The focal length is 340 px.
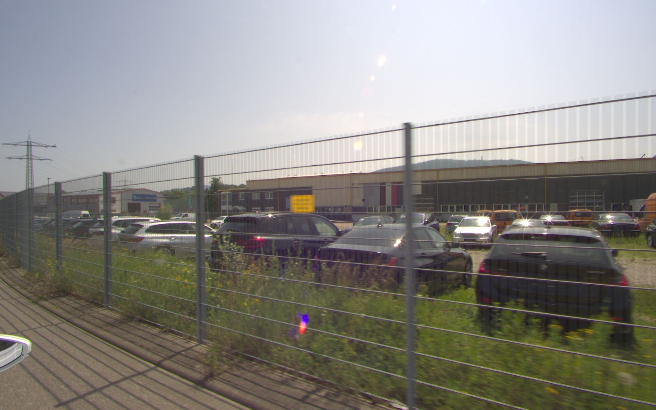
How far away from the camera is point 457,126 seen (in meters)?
2.29

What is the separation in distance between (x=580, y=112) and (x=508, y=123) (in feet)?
1.21

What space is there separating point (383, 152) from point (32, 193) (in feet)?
31.8

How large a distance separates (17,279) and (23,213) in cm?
302

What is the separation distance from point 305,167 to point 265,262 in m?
2.84

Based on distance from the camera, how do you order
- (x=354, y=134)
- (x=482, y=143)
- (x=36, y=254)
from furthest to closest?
(x=36, y=254) > (x=354, y=134) > (x=482, y=143)

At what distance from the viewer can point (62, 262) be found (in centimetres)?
672

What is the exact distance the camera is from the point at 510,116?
2.13 meters

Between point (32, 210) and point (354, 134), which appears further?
point (32, 210)

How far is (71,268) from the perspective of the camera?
21.0ft

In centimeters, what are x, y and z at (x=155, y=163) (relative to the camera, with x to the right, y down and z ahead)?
(-219, -59, 426)

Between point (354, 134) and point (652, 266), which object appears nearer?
point (354, 134)

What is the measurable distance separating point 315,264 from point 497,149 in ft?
10.8

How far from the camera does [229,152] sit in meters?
3.51

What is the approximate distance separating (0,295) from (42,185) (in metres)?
2.47

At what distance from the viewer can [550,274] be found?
159 inches

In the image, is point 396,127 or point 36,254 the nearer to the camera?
point 396,127

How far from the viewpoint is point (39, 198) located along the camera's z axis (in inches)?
307

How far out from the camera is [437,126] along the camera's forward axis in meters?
2.25

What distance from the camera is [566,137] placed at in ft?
6.36

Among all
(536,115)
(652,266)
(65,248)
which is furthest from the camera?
(652,266)

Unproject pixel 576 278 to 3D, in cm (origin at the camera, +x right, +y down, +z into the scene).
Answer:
(287, 75, 388)

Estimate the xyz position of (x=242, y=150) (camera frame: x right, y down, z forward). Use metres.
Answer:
(-0.87, -0.59, 3.40)
